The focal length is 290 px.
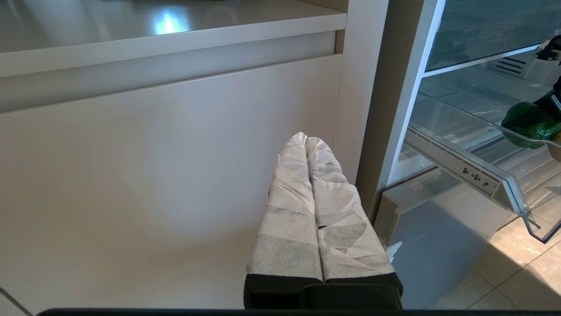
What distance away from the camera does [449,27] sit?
1.566 feet

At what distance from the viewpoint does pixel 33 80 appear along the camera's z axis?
0.26m

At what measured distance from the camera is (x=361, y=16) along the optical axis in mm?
375

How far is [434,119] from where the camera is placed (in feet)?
1.80

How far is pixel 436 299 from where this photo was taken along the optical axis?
1.04 metres

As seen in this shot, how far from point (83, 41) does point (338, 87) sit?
30.8cm

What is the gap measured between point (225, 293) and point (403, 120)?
0.48m

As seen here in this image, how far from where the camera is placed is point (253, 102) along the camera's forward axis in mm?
365

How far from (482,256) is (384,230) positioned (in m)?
0.86

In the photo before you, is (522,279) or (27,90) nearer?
(27,90)

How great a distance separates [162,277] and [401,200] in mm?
458

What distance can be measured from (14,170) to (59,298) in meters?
0.22

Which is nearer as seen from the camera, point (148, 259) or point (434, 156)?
point (148, 259)

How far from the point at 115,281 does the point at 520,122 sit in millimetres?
789

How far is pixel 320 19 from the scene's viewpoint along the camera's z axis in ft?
1.14

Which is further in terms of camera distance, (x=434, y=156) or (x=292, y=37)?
(x=434, y=156)

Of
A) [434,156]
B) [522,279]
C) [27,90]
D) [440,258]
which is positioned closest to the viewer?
[27,90]

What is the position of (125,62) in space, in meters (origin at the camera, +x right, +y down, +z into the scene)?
(-0.150, -0.096, 0.281)

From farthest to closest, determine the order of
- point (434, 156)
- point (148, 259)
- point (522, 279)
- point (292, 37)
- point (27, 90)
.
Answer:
point (522, 279), point (434, 156), point (148, 259), point (292, 37), point (27, 90)

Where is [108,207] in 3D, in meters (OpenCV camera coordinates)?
(-0.208, 0.059, 0.353)

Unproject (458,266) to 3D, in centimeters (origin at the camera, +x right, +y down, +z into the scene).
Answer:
(59.8, 35.3, 94.3)

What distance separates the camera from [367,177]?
0.59 m

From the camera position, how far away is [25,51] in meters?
0.24
